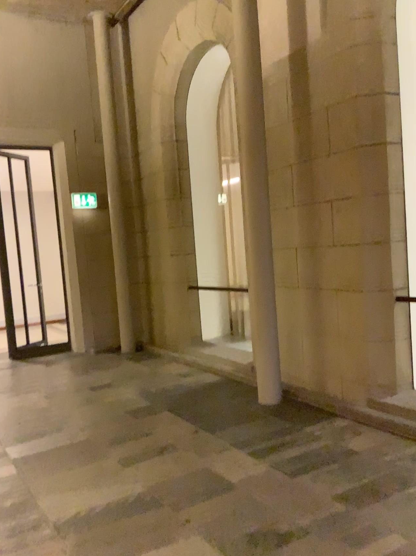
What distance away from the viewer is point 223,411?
459 centimetres

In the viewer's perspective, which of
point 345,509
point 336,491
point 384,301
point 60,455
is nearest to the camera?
point 345,509

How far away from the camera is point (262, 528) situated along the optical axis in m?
2.65

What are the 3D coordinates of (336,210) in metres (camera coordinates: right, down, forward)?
(1.09, -0.57, 4.47)

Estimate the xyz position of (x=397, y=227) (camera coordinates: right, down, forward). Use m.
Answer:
(1.53, -0.40, 4.23)

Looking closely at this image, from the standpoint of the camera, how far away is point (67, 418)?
184 inches

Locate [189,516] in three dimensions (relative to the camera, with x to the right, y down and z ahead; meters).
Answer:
(-0.10, 1.30, 2.82)

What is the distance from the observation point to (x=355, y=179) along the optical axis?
426cm

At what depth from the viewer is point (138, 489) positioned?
319 centimetres

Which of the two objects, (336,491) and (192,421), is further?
(192,421)

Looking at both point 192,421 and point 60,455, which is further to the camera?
point 192,421

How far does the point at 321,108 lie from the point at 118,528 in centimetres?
359

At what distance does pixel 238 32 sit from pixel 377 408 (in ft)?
10.9

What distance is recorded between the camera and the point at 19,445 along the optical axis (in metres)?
4.07

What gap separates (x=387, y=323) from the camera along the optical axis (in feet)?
14.0

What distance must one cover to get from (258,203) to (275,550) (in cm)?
289

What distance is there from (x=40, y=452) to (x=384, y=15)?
14.0 ft

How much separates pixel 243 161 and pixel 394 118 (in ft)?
4.15

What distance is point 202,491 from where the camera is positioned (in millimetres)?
3101

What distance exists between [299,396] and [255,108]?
269cm

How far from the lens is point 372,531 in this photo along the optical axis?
257 centimetres

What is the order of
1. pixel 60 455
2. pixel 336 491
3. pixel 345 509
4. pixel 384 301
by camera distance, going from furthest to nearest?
pixel 384 301
pixel 60 455
pixel 336 491
pixel 345 509
